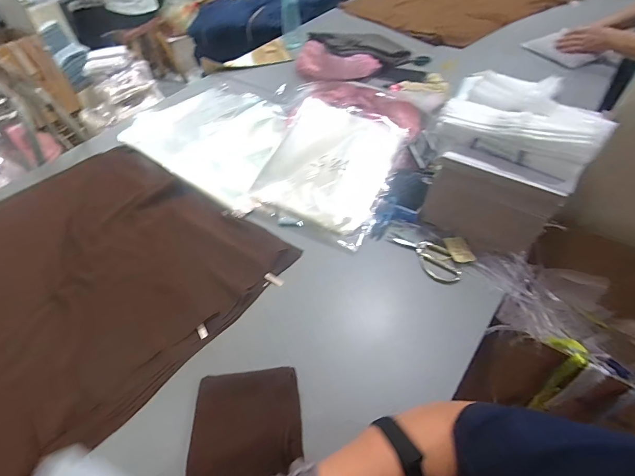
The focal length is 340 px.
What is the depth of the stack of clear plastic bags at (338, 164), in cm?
80.1
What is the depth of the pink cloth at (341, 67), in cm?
115.0
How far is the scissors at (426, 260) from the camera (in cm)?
67.4
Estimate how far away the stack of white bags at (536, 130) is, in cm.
61.0
